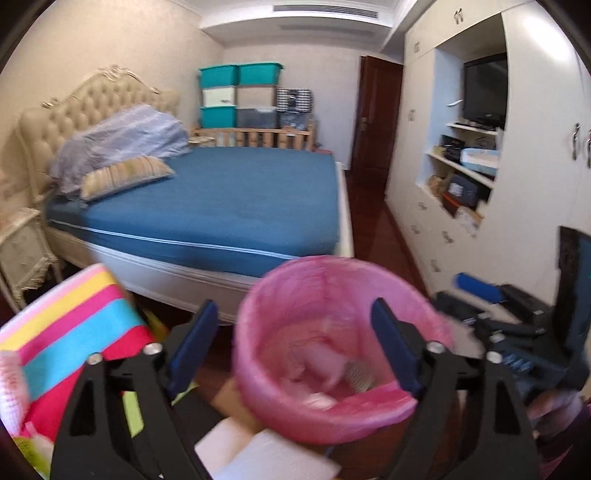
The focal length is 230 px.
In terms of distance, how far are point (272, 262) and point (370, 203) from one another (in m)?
2.246

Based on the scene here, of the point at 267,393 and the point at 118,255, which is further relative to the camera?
the point at 118,255

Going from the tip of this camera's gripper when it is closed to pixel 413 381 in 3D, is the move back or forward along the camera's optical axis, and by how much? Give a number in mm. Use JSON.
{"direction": "back", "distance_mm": 65}

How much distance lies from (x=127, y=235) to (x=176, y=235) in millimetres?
276

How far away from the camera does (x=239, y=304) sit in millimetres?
773

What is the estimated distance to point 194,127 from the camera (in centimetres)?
268.3

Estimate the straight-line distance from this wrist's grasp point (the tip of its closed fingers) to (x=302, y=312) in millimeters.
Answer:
230

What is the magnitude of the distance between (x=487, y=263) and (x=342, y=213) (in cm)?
72.4

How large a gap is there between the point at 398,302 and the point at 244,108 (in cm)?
304.3

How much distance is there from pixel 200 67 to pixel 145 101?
1360mm

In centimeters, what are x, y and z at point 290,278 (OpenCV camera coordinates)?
(-0.5, 4.6, 30.2)

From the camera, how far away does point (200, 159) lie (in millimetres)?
1498

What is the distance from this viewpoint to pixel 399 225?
2.016 metres

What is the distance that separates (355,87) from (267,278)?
3.642 metres

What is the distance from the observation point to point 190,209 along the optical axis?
75.7cm

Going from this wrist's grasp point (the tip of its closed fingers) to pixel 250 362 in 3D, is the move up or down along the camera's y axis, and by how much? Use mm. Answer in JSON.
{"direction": "down", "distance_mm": 68}

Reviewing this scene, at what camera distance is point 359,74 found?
263.8cm

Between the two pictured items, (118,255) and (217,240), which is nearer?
(217,240)

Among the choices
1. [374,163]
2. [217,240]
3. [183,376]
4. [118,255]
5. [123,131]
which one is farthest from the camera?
[374,163]

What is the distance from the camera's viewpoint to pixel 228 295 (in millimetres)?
760

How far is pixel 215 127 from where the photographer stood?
108.24 inches

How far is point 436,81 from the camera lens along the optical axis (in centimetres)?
116.2

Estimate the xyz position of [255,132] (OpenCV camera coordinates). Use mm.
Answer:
(-515, -1445, 2701)

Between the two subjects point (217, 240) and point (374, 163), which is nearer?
point (217, 240)

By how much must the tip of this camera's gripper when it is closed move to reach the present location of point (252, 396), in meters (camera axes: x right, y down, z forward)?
(-0.039, 0.106, 0.043)

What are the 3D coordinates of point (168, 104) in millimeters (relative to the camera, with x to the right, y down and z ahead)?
(-1439, -1582, 1947)

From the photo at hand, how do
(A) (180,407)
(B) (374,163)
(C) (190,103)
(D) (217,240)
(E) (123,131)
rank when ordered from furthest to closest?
1. (B) (374,163)
2. (C) (190,103)
3. (E) (123,131)
4. (D) (217,240)
5. (A) (180,407)
